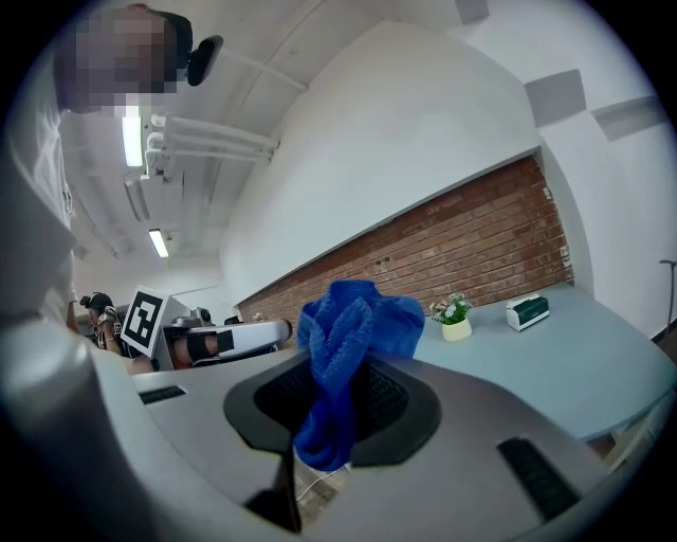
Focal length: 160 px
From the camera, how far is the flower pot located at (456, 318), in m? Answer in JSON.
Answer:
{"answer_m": 0.559}
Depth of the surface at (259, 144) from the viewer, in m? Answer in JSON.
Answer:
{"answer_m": 1.379}
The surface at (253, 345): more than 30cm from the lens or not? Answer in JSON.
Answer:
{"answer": false}
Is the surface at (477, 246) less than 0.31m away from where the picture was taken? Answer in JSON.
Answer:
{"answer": false}
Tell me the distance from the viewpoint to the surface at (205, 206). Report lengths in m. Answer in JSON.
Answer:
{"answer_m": 2.313}
